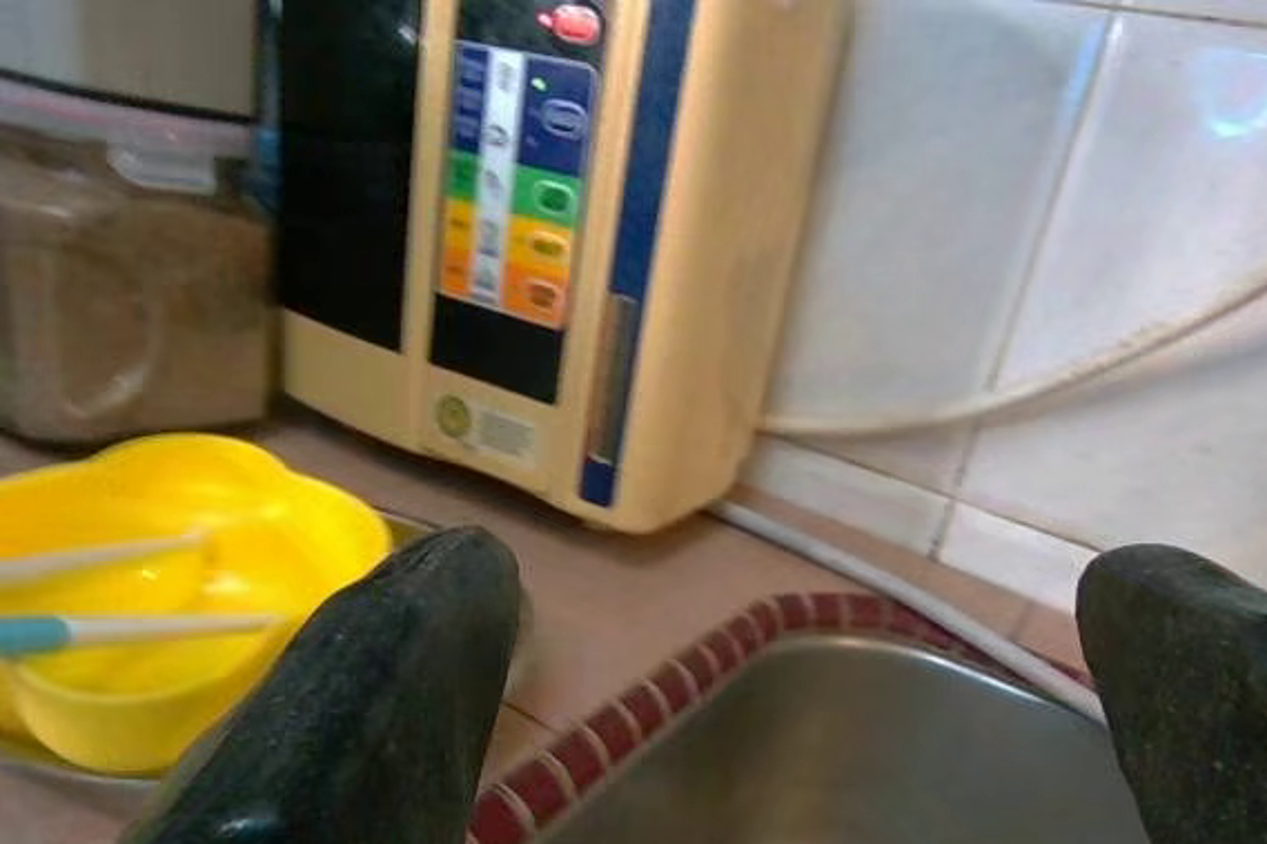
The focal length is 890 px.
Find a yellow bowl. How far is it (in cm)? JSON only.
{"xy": [290, 540], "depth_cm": 27.7}
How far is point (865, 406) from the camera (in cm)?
48.1
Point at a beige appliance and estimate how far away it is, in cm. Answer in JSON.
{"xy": [546, 199], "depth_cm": 34.8}
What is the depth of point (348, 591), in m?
0.079
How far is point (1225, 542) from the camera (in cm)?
41.5
